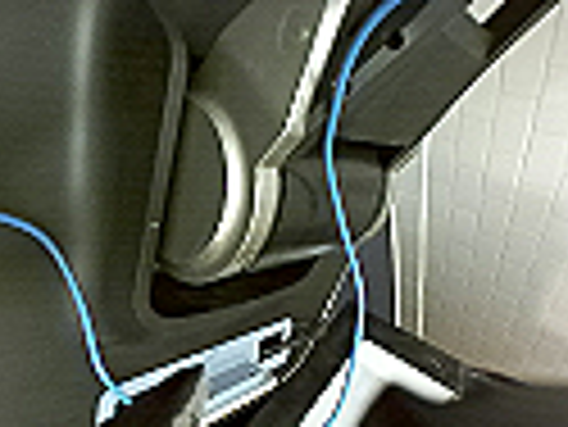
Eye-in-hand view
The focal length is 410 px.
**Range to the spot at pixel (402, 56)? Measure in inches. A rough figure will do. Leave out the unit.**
8

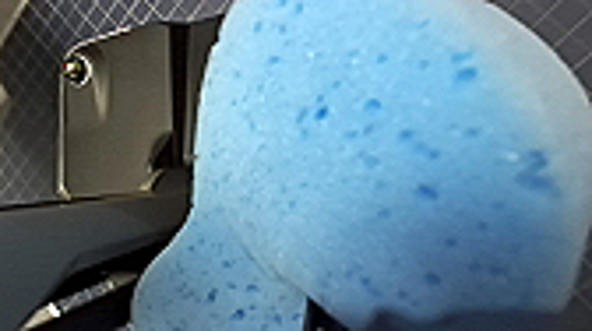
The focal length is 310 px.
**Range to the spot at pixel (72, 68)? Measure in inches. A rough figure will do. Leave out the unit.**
20

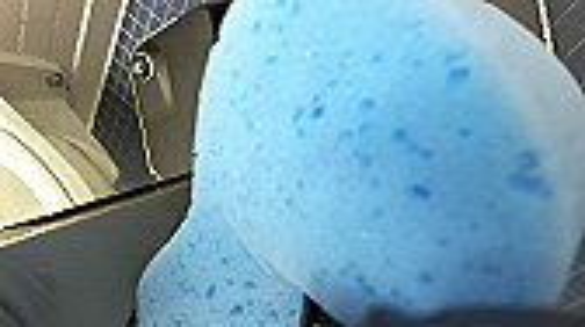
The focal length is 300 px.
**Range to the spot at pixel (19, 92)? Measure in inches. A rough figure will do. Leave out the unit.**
32

